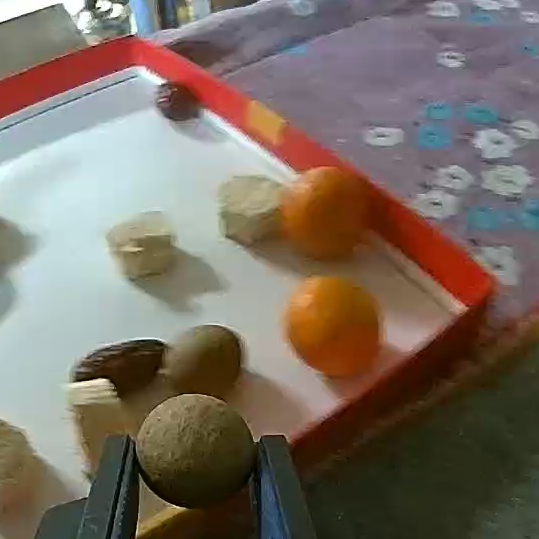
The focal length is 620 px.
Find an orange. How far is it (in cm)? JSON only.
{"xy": [329, 317], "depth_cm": 18.9}
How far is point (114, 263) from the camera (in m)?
0.25
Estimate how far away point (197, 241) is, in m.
0.25
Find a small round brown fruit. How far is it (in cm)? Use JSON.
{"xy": [196, 444], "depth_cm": 11.0}
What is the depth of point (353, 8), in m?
0.39
